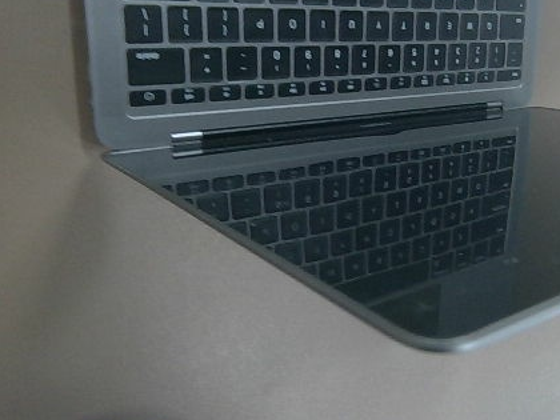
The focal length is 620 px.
Q: Check whether the distance from the camera to the spot at pixel [558, 263] is below 200 millimeters.
A: yes
Q: Let me know the depth of the spot at pixel [67, 376]. Report lengths in mm. Leave out the unit.
A: 303
Q: Which has the larger depth value, the spot at pixel [22, 298] or the spot at pixel [235, 258]?
A: spot at pixel [235, 258]
Q: So how far away from us is the spot at pixel [152, 38] in this picture? Report lengths in mm. Leave out the unit.
A: 279
